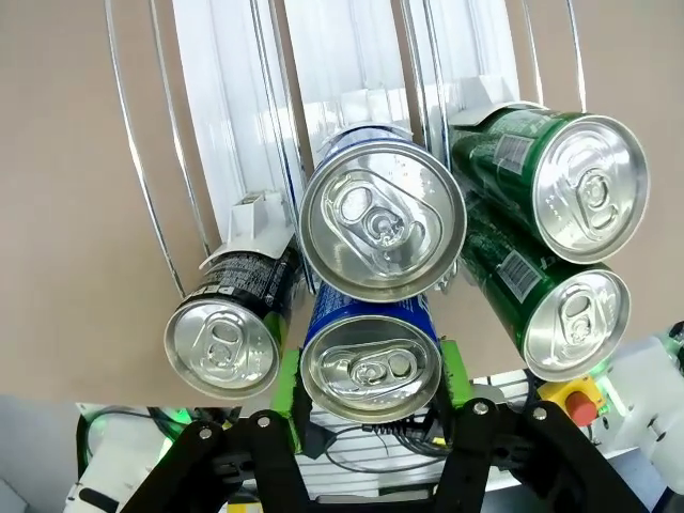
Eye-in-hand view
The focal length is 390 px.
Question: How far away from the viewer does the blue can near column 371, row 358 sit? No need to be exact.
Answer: 13 centimeters.

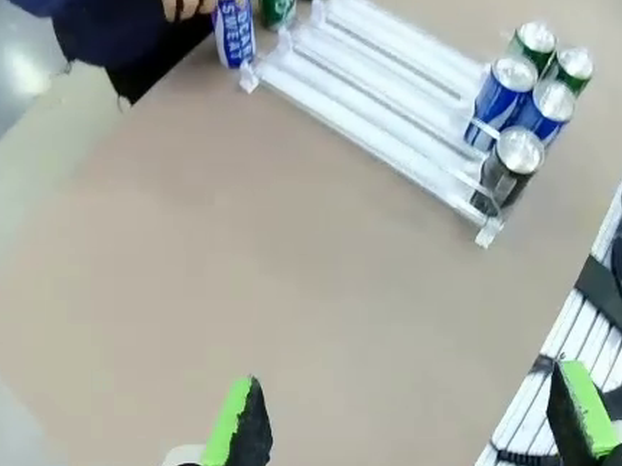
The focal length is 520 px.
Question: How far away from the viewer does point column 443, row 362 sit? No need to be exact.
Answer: 54 centimeters.

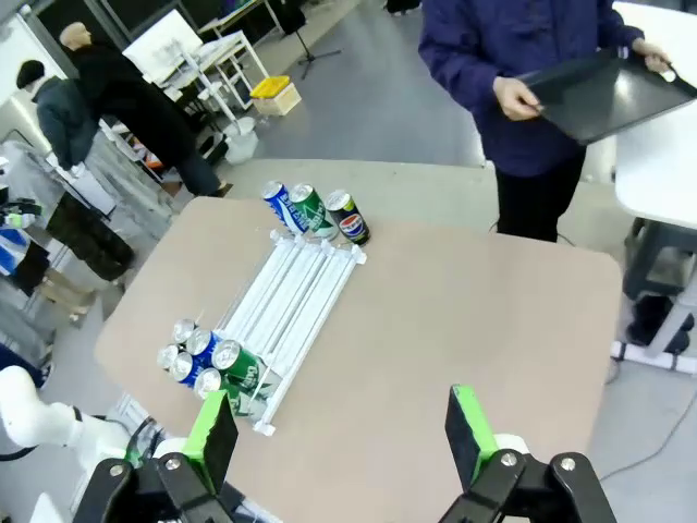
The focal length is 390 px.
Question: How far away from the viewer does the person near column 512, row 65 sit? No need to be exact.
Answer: 63 centimeters.

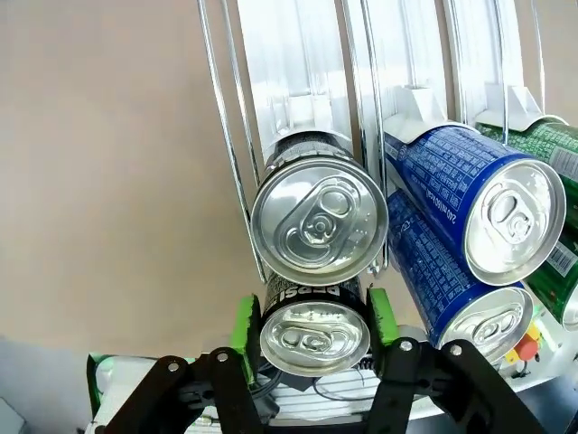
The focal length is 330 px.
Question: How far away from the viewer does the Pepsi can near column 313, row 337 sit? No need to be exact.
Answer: 14 centimeters.

